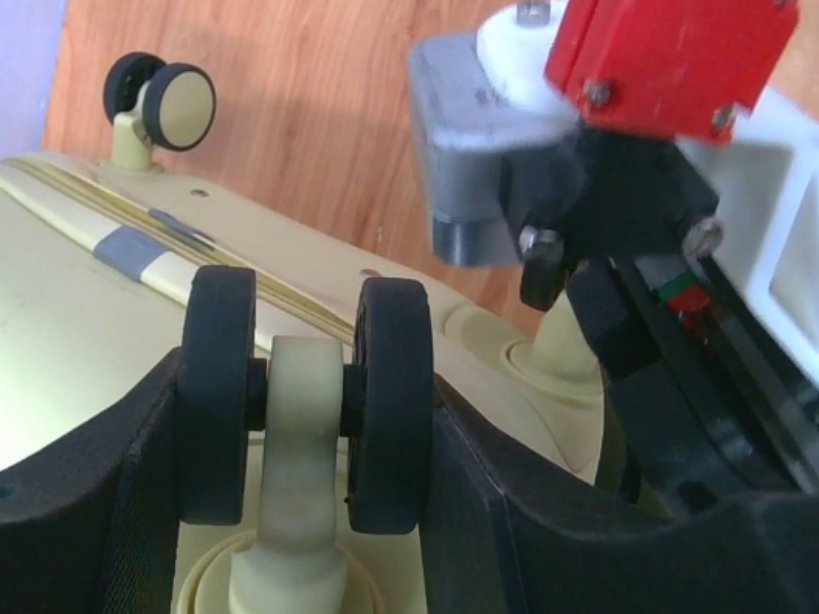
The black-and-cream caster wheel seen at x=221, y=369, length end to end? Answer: 45 millimeters
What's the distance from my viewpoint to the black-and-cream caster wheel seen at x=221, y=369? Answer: 114 millimeters
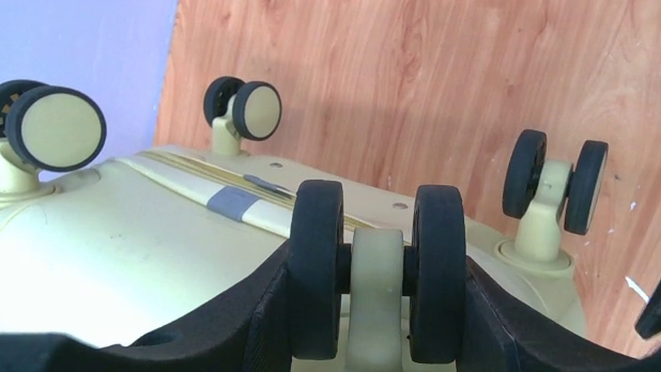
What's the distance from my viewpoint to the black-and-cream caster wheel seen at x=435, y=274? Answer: 117 millimeters
